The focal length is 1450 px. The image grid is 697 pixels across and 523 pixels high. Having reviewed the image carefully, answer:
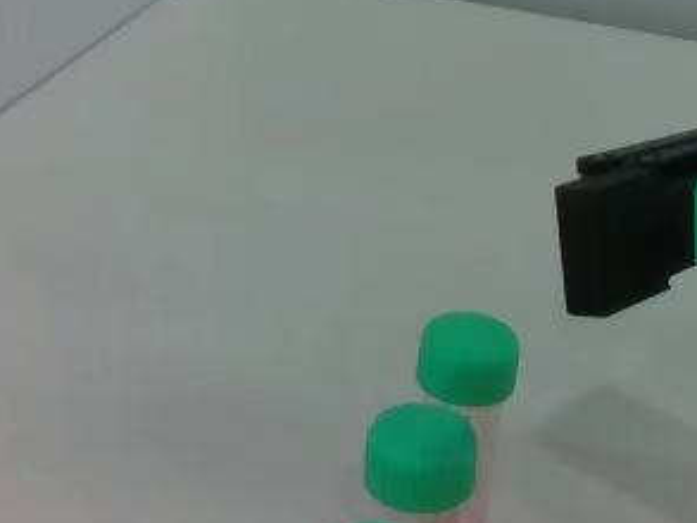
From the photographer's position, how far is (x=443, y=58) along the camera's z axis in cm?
72.5

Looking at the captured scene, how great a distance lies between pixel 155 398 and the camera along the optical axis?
46.3 centimetres

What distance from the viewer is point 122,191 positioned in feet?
1.892

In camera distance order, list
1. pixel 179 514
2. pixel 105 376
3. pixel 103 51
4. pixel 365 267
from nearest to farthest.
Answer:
pixel 179 514
pixel 105 376
pixel 365 267
pixel 103 51

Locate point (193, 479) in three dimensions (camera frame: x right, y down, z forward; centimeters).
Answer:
(-4.5, 6.4, 43.2)

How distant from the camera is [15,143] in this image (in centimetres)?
60.2

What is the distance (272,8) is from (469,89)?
0.424ft

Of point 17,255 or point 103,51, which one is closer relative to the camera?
point 17,255

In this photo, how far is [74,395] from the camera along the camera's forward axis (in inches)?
18.15

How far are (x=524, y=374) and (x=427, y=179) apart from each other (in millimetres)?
140

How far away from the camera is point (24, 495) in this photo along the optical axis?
1.379ft

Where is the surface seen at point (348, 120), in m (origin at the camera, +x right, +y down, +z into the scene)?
(0.000, -0.064, 0.652)

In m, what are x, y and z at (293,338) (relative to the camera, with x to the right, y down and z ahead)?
(-0.019, 0.026, 0.498)

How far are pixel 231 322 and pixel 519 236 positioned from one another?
132 millimetres

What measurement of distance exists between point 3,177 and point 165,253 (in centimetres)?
8.3

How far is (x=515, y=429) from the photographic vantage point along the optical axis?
1.524ft

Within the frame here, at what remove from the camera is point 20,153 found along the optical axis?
0.596m

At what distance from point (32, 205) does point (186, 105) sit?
0.364ft

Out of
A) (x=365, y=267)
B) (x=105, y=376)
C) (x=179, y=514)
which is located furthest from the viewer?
(x=365, y=267)

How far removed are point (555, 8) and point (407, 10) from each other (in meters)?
0.085

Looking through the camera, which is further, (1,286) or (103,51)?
(103,51)

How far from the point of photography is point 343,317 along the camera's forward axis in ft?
1.682

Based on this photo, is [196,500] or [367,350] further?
[367,350]
